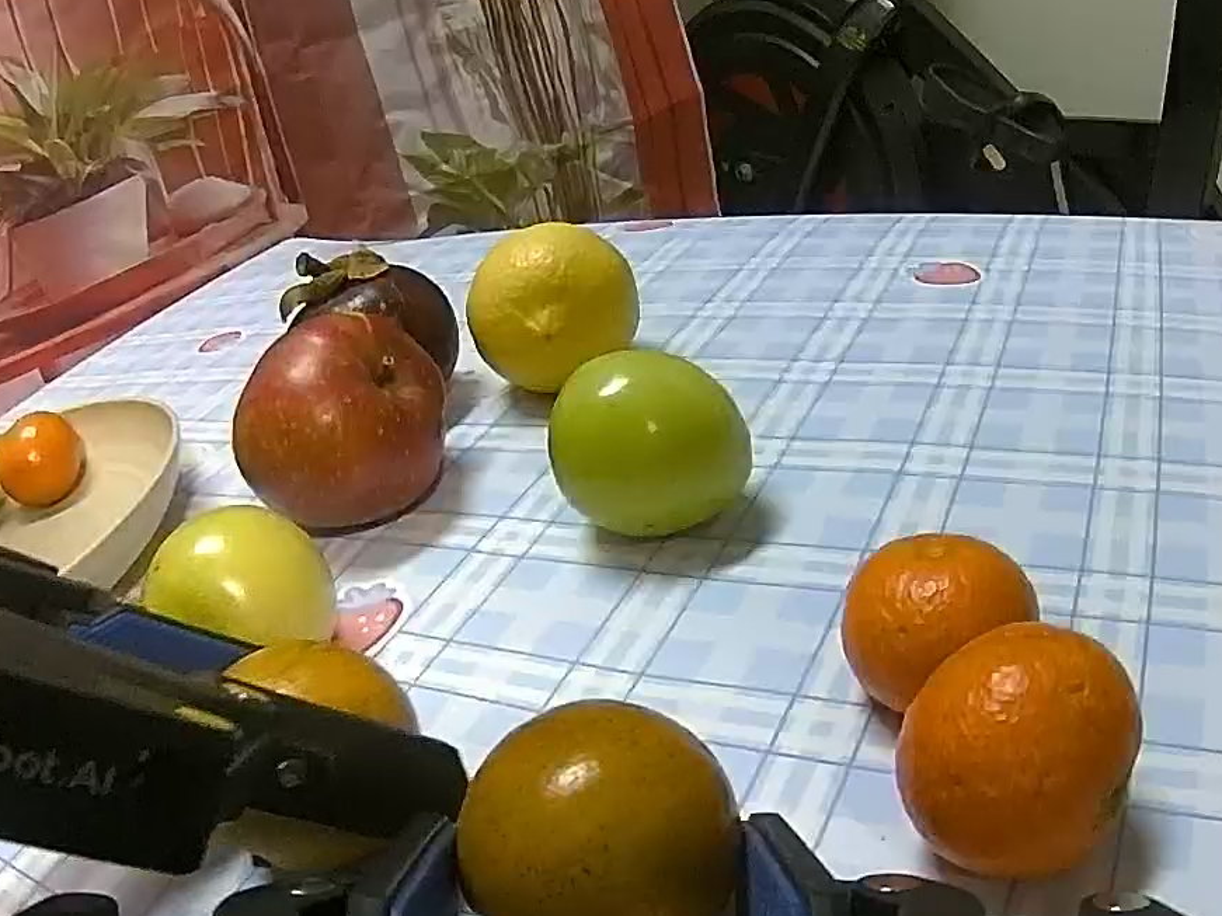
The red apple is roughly 6 cm across.
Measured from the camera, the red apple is 28 cm away.
